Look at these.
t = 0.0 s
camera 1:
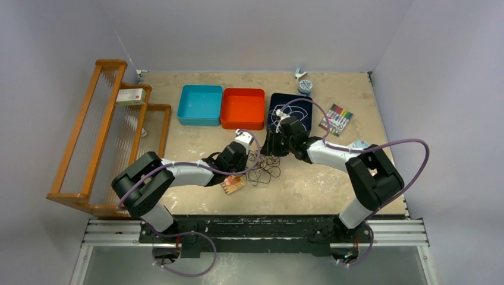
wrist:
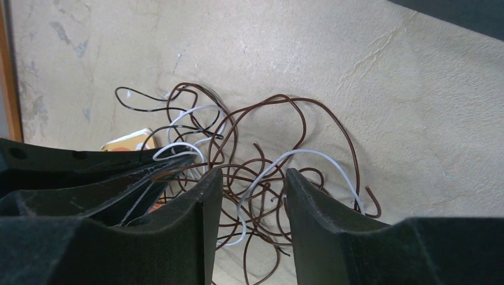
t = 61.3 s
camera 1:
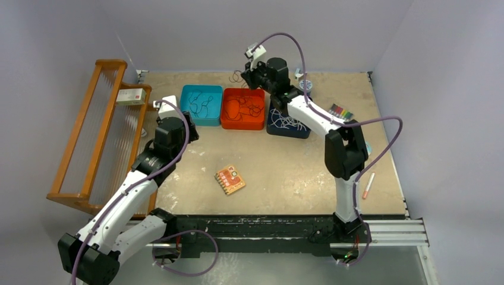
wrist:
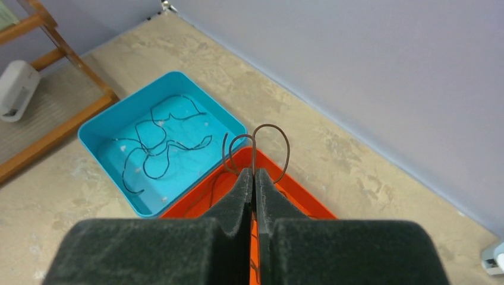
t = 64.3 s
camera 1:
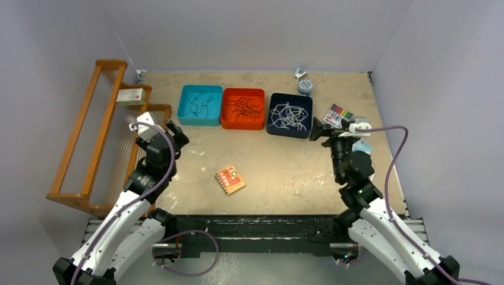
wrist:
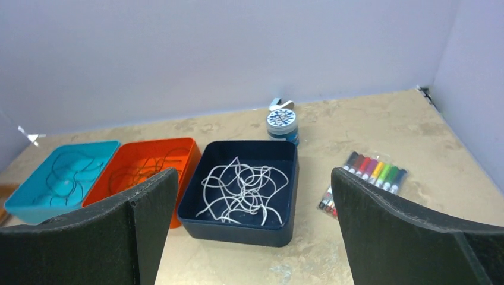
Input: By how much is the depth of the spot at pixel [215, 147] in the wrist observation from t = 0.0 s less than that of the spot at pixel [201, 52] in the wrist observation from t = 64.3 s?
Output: 38.7 cm
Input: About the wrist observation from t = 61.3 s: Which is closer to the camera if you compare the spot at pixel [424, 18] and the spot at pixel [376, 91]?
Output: the spot at pixel [424, 18]
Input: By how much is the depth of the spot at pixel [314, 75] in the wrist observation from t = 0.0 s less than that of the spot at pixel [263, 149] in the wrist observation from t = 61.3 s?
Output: 26.2 cm
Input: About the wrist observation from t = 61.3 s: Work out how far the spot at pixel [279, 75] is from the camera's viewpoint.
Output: ~49.0 cm
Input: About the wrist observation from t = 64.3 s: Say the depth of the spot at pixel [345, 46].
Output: ~57.6 cm
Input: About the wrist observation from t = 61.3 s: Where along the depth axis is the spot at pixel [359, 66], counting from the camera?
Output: ~35.3 cm
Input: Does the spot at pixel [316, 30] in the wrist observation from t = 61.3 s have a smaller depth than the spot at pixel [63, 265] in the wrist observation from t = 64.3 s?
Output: no
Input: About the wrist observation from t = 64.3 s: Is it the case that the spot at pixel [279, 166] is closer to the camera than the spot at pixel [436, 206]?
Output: no
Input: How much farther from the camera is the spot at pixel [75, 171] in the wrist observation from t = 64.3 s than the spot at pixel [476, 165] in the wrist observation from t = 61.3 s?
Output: 30.3 cm
